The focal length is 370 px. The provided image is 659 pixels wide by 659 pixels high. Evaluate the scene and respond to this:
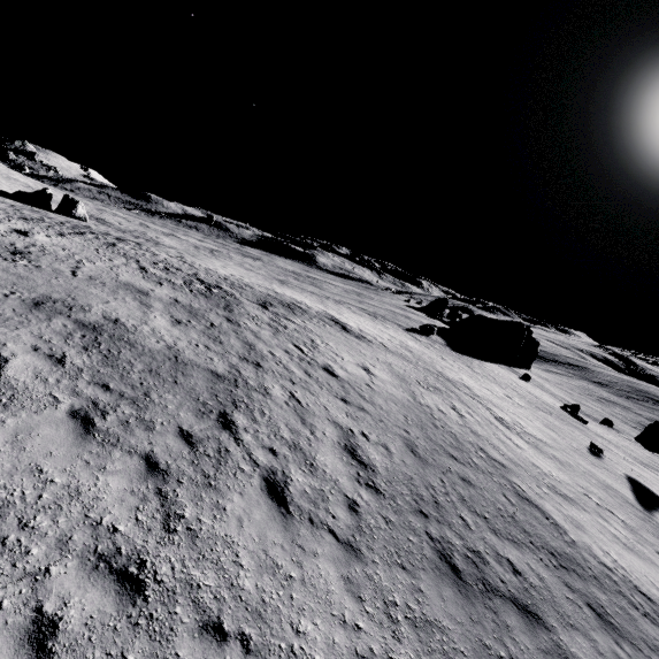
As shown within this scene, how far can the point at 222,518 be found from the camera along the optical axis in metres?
6.61

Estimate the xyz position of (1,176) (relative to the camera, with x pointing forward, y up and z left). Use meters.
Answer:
(50.68, 20.74, 44.63)

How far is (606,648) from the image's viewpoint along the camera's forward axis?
765 cm

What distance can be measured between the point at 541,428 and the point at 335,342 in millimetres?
15738

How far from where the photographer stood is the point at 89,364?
9.13 metres

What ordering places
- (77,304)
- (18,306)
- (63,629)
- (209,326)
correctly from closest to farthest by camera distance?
(63,629), (18,306), (77,304), (209,326)

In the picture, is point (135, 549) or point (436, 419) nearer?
point (135, 549)

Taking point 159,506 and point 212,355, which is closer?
point 159,506

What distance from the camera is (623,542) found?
12.8 metres

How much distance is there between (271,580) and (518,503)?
30.1 ft

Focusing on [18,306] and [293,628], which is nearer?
[293,628]

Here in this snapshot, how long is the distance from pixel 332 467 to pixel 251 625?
4.42 metres

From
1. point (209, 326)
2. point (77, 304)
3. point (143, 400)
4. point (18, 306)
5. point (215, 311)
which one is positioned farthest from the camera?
point (215, 311)

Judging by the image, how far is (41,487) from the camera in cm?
568

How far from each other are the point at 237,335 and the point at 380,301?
204 feet

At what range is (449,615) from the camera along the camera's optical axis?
688 centimetres

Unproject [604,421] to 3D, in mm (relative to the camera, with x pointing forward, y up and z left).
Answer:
(30380, -7702, -22868)

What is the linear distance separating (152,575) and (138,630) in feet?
2.33

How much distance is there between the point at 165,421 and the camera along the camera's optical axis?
27.3 ft

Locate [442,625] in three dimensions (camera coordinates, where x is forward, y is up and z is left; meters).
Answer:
(6.66, -5.43, -2.07)

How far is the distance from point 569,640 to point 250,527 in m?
7.03

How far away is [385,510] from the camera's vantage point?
885 centimetres

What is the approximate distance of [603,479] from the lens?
66.3 ft
